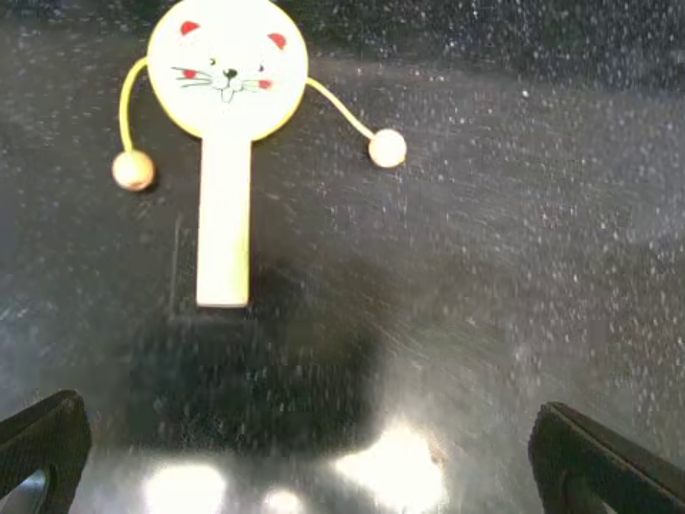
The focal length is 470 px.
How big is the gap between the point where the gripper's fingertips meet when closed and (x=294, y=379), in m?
0.048

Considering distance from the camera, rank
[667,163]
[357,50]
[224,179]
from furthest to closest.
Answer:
[667,163]
[357,50]
[224,179]

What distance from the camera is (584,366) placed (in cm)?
16.7

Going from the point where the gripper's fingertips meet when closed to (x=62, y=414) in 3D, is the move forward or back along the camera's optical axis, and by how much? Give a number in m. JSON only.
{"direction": "back", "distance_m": 0.017}

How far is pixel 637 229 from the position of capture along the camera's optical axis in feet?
0.581

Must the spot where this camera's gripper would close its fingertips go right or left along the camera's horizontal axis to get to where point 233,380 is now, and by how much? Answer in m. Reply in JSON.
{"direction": "left", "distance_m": 0.027}

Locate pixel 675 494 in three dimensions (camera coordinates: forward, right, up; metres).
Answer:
(0.061, 0.042, -0.030)

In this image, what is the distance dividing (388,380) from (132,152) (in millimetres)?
107

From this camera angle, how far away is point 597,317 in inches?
6.69

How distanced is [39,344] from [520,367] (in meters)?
0.153

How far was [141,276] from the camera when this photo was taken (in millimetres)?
141

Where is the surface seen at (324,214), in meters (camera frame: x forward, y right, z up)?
(0.154, -0.006, 0.014)

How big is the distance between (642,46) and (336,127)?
12.5 centimetres

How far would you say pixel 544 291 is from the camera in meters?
0.167

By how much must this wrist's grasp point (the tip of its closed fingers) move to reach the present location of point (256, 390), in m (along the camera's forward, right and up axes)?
(0.044, -0.020, -0.010)

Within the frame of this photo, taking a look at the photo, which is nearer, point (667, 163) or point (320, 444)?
point (320, 444)

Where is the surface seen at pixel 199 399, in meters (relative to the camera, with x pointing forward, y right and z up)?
(0.139, -0.044, -0.043)

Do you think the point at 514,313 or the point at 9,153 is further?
the point at 514,313

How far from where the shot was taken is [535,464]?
9.7cm

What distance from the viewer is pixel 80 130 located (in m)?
0.142

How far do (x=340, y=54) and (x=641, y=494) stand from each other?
0.145 meters

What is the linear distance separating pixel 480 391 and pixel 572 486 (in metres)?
0.074

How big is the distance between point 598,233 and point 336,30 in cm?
11.7

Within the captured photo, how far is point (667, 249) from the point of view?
0.587 ft

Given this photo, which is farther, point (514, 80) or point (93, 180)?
point (514, 80)

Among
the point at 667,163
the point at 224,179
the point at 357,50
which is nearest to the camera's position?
the point at 224,179

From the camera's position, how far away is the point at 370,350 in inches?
5.98
